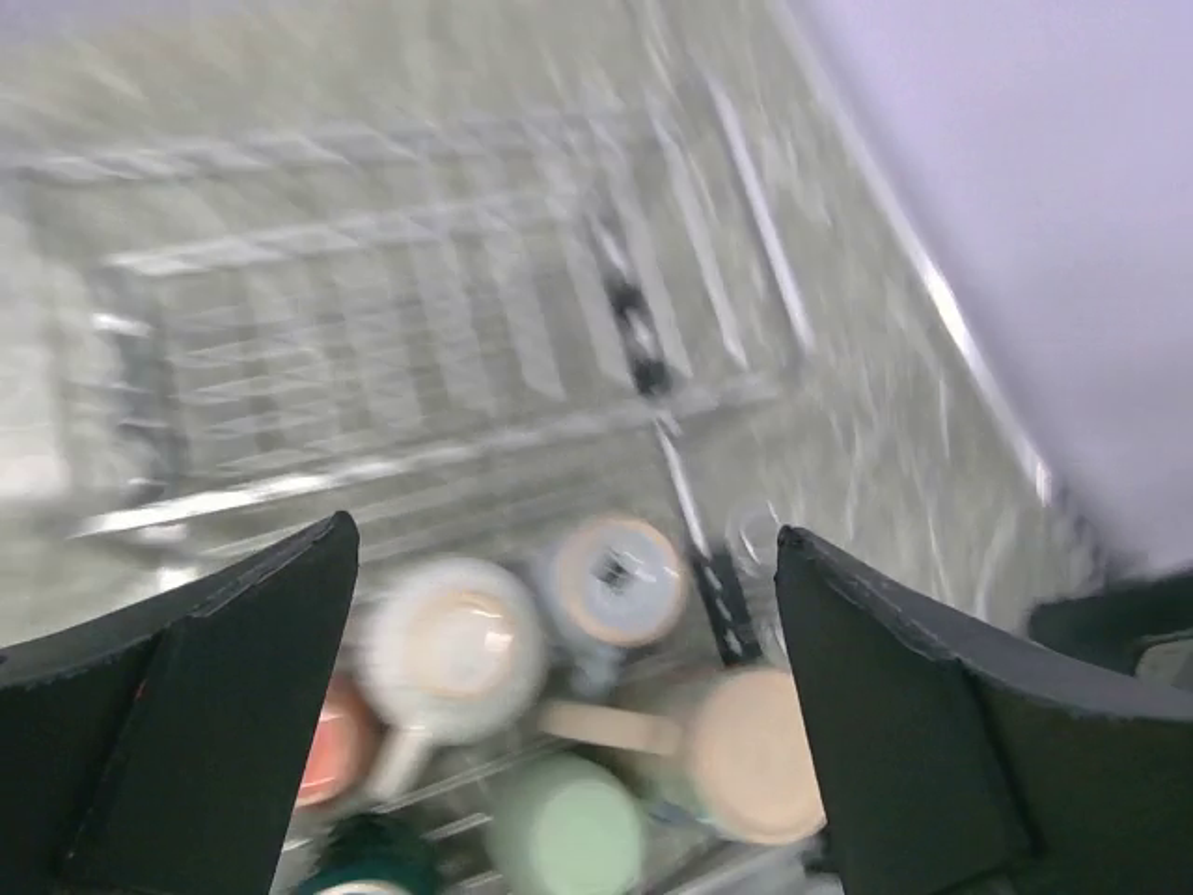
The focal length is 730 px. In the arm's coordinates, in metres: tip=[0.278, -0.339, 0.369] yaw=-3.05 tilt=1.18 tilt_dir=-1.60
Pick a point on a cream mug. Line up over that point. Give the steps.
Cream mug: at (453, 644)
Where the gripper would land: (452, 610)
Error right in the picture ≈ 0.002 m
Error up in the picture ≈ -0.015 m
Picture right, in the arm's axes = (cos(yaw), sin(yaw)) = (cos(-3.05), sin(-3.05)) = (-0.996, -0.091)
Picture up, in the arm's axes = (-sin(yaw), cos(yaw)) = (0.091, -0.996)
Move = error right * picture right + error up * picture up = 0.002 * (-0.996, -0.091) + (-0.015) * (0.091, -0.996) = (-0.003, 0.015) m
Goal = tip + move = (0.278, -0.339) + (-0.003, 0.015) = (0.275, -0.324) m
Length of the move = sqrt((-0.003)^2 + 0.015^2) = 0.015 m
Lined up before moving (within 0.02 m)? 0.015 < 0.02, so yes
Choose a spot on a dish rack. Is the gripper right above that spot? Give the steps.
Dish rack: at (487, 334)
Where the gripper would land: (452, 610)
Error right in the picture ≈ 0.024 m
Error up in the picture ≈ 0.209 m
Picture right, in the arm's axes = (cos(yaw), sin(yaw)) = (cos(-3.05), sin(-3.05)) = (-0.996, -0.091)
Picture up, in the arm's axes = (-sin(yaw), cos(yaw)) = (0.091, -0.996)
Move = error right * picture right + error up * picture up = 0.024 * (-0.996, -0.091) + 0.209 * (0.091, -0.996) = (-0.005, -0.210) m
Goal = tip + move = (0.278, -0.339) + (-0.005, -0.210) = (0.273, -0.549) m
Length of the move = sqrt((-0.005)^2 + (-0.210)^2) = 0.210 m
Lined up (within 0.02 m)? 0.210 >= 0.02, so no
